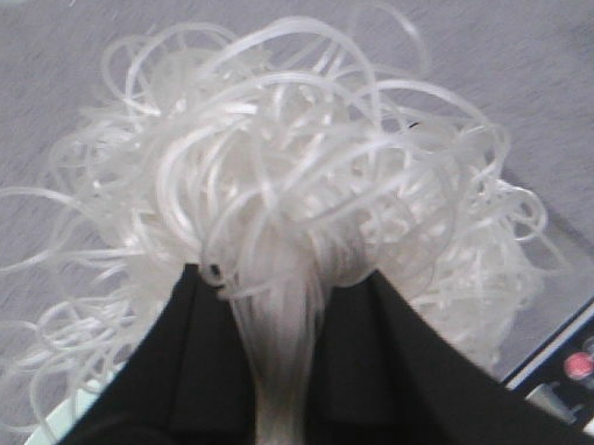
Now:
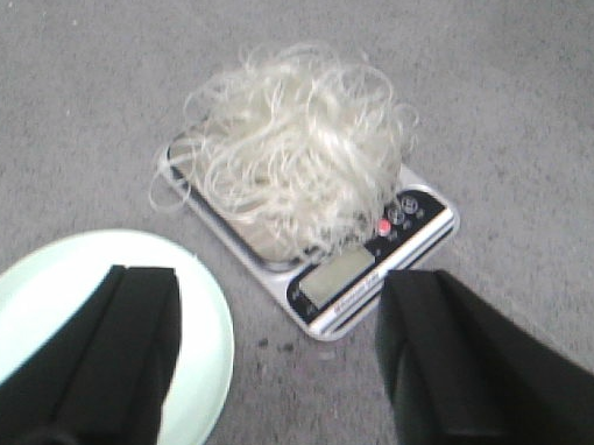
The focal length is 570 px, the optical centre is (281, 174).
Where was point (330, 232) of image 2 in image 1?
hidden
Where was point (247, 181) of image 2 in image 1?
hidden
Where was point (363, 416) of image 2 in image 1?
out of view
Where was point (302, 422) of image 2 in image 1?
out of view
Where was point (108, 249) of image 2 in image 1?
hidden
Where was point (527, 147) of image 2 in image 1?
out of view
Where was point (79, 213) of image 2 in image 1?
hidden
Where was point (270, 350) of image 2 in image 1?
out of view
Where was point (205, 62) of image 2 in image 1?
hidden
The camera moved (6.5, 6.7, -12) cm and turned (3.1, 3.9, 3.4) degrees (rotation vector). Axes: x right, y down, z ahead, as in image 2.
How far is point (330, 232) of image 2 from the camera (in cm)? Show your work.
Same point in image 1: hidden, so can't triangulate
Depth ≈ 37.6 cm
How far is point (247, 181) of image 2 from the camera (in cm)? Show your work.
Same point in image 1: hidden, so can't triangulate
Depth ≈ 38.8 cm
